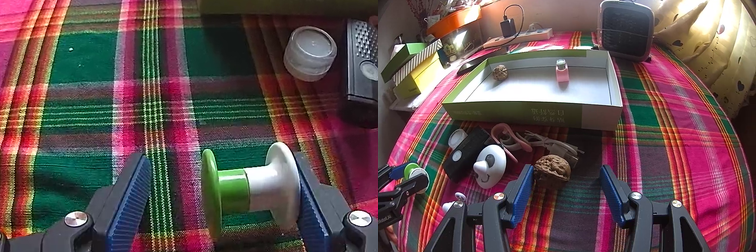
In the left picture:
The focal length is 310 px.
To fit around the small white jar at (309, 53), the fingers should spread 1.0 inches.
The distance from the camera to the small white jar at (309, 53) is 6.1 inches.
